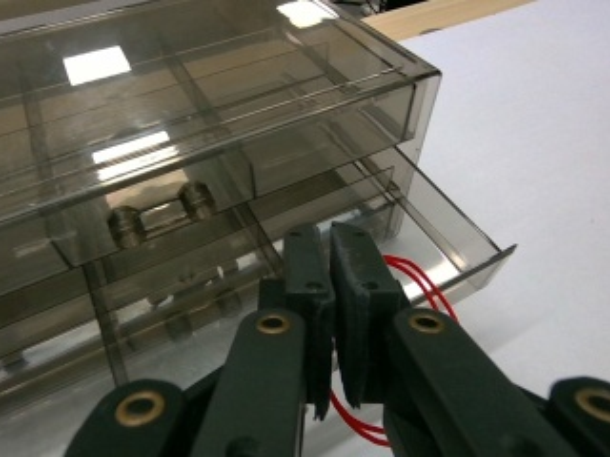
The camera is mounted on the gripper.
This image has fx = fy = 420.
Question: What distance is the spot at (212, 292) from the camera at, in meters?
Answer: approximately 0.195 meters

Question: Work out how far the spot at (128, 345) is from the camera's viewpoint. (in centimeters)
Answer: approximately 19.2 centimeters

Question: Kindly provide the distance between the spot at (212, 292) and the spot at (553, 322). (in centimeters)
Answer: approximately 17.1 centimeters

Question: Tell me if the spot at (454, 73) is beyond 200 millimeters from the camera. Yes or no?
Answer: yes

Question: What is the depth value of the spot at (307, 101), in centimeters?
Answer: approximately 15.2 centimeters

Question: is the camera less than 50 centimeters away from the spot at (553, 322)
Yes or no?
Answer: yes

